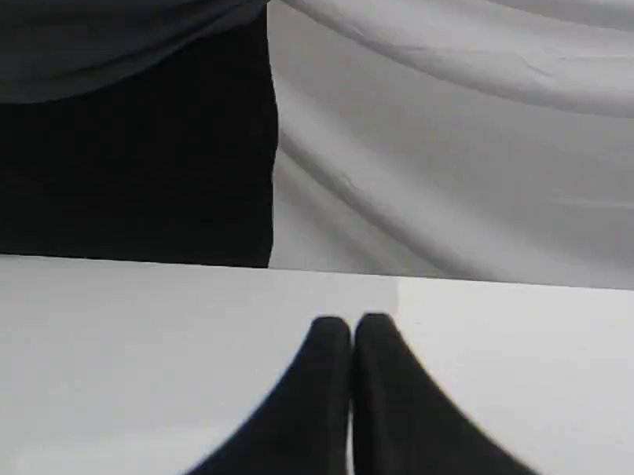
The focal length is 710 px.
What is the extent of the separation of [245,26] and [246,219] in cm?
21.7

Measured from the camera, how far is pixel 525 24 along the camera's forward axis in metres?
1.11

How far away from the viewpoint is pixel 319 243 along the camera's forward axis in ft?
4.47

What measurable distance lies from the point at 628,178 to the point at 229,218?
2.599 ft

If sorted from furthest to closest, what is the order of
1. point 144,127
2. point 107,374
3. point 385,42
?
1. point 385,42
2. point 144,127
3. point 107,374

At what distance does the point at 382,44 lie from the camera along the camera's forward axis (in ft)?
3.81

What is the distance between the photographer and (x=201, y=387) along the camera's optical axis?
0.54 m

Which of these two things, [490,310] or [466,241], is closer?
[490,310]

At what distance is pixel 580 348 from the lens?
59.2cm

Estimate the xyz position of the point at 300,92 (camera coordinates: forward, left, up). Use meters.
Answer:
(1.218, 0.029, 0.252)

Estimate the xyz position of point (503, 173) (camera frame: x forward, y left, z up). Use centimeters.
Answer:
(125.7, -33.5, 11.6)

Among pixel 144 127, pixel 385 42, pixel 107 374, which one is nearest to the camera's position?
pixel 107 374

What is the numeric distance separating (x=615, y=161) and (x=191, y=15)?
0.85 m

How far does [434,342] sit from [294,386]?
0.53 m

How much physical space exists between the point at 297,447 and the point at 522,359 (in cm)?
53.3

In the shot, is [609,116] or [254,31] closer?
[254,31]

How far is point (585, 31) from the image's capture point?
3.627 ft

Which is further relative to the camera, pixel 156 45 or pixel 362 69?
pixel 362 69

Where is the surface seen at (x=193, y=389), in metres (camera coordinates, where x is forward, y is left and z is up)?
(0.541, 0.092, -0.113)

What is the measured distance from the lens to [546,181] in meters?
1.26

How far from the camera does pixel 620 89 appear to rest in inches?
44.82

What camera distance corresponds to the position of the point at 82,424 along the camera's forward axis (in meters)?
0.50

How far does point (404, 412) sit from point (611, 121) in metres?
1.22
